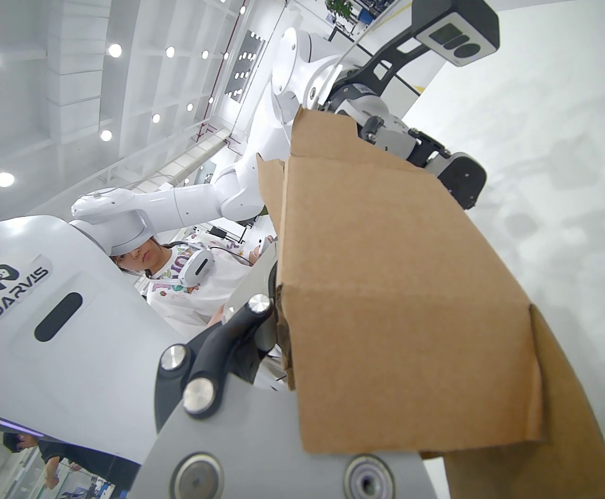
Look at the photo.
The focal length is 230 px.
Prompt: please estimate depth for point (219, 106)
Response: 5.82 m

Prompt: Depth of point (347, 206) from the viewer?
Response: 0.09 m

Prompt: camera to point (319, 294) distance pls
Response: 0.06 m

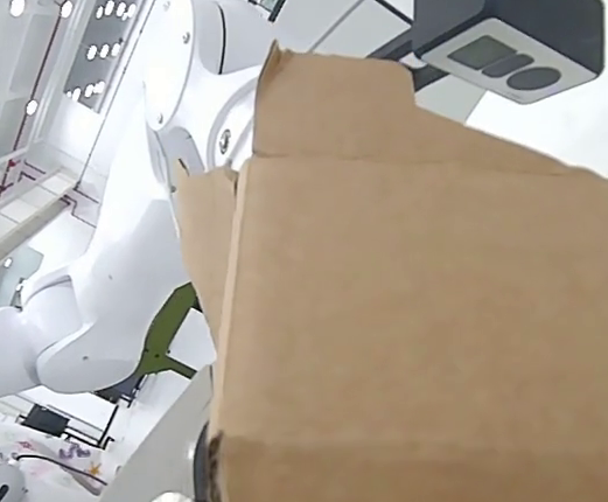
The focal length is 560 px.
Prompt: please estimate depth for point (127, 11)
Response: 5.75 m

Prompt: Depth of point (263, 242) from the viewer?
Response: 0.10 m

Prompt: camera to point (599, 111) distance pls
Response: 0.40 m

